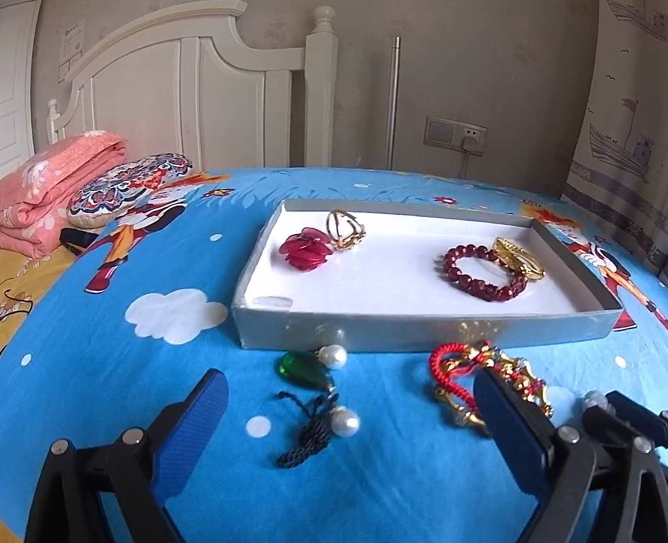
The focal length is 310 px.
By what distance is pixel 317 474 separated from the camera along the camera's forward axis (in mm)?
115

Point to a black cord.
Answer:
[316,436]

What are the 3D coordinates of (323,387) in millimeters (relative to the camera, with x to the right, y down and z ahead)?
(-6, 61, 153)

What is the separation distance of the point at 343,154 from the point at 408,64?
0.336m

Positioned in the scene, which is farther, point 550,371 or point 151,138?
point 151,138

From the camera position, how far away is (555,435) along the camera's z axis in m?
0.057

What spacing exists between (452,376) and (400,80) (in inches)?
32.35

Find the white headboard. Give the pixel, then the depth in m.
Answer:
(194,90), 0.788 m

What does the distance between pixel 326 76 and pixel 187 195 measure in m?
0.536

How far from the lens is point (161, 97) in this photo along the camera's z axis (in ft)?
2.669

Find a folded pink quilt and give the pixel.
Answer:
(50, 194)

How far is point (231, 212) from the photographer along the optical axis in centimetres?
35.5

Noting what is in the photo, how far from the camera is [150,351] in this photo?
17.1cm

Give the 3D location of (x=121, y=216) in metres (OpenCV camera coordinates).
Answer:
(-0.308, -0.083, 0.358)

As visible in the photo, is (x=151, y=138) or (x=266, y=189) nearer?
(x=266, y=189)

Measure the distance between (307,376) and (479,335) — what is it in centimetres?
10.5

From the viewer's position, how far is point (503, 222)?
0.307 meters

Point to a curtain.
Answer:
[659, 125]

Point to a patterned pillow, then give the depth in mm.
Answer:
(129, 189), 555 mm

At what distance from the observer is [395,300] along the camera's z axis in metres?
0.219

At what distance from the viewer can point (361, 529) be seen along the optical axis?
9.2cm
